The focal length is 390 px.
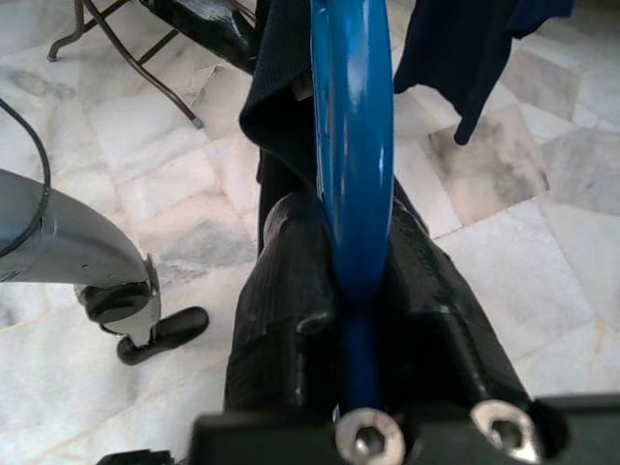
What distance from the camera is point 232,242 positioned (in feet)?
3.14

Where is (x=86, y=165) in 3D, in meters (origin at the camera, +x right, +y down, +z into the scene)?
(-0.639, -0.176, 1.119)

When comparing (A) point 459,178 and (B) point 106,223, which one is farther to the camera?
(A) point 459,178

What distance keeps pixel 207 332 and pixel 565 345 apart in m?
0.77

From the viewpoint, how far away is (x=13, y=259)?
1.024ft

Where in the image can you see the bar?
(353, 145)

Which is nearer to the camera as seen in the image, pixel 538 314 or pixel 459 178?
pixel 538 314

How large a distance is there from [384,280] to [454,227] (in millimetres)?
997

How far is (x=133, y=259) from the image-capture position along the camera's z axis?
0.46m

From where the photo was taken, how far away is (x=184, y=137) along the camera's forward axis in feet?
3.91

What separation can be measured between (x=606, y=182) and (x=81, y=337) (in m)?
1.38

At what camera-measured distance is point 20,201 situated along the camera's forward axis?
1.013 ft

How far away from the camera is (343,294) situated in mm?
64

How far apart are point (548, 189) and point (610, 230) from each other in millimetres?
174

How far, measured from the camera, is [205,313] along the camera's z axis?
0.83 metres

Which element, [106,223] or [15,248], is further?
[106,223]

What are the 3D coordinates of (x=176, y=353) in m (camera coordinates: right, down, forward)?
(-0.274, 0.261, 0.806)

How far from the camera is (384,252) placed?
6.1cm
